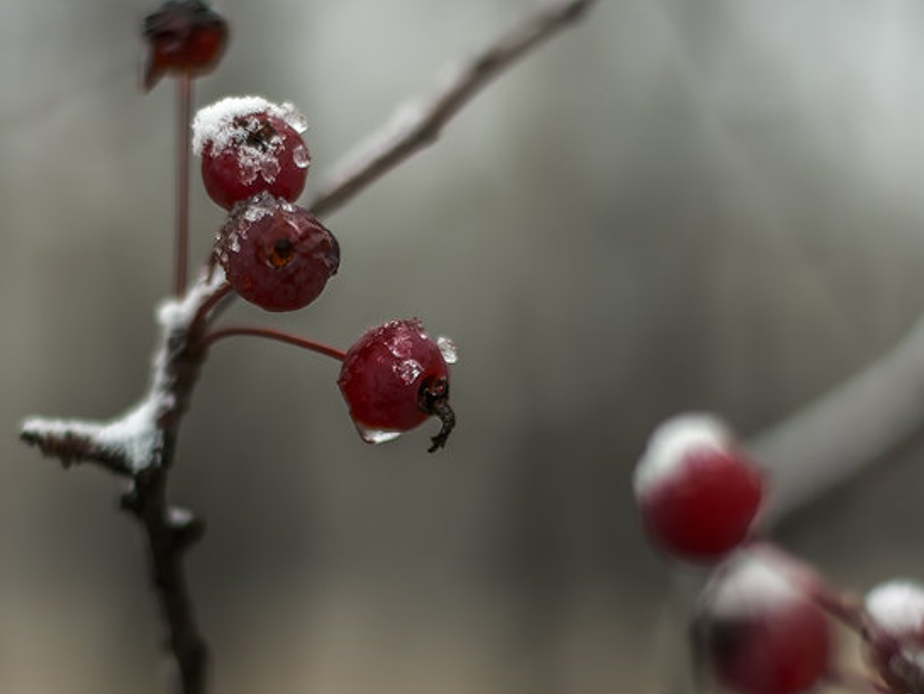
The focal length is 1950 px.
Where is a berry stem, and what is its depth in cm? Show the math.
Location: (182, 182)
Edges: (177, 296), (187, 72)
Size in pixels = √((187 - 177)² + (296 - 72)²) = 224 px
Physical size ≈ 1.7 cm
Depth = focal length × physical size / size in pixels = 1950 × 1.7 / 224 = 14.8 cm
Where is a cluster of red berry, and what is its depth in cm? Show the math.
Location: (290, 235)
Edges: (155, 12), (431, 452)
Size in pixels = √((431 - 155)² + (452 - 12)²) = 519 px
Physical size ≈ 3.5 cm
Depth = focal length × physical size / size in pixels = 1950 × 3.5 / 519 = 13.2 cm
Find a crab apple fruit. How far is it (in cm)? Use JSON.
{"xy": [762, 628], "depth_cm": 15.9}
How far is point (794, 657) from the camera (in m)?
0.158
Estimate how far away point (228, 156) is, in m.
0.133
